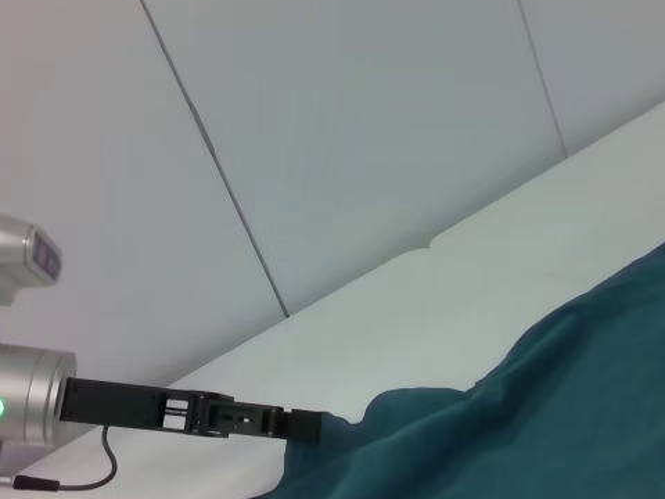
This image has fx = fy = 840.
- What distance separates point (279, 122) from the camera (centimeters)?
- 83.0 cm
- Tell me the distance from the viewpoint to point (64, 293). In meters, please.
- 0.780 m
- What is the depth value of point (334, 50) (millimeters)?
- 839 mm
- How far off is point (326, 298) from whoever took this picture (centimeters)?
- 85.0 cm
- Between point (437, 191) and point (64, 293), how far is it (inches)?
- 15.6 in
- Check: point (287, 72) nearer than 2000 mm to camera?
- yes
